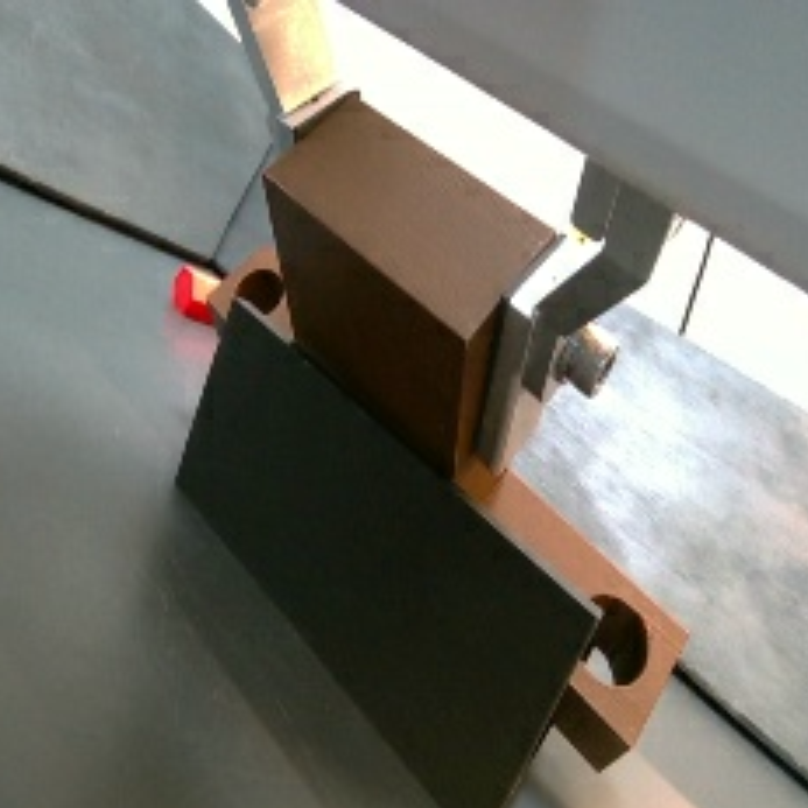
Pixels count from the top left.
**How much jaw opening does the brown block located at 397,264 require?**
61 millimeters

